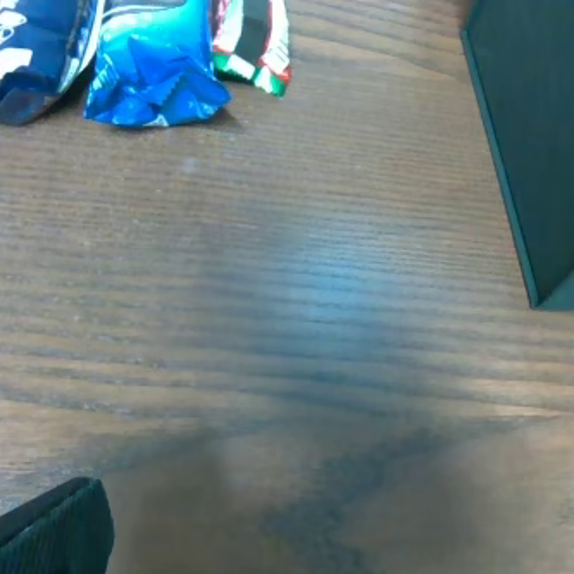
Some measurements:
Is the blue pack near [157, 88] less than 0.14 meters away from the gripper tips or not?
no
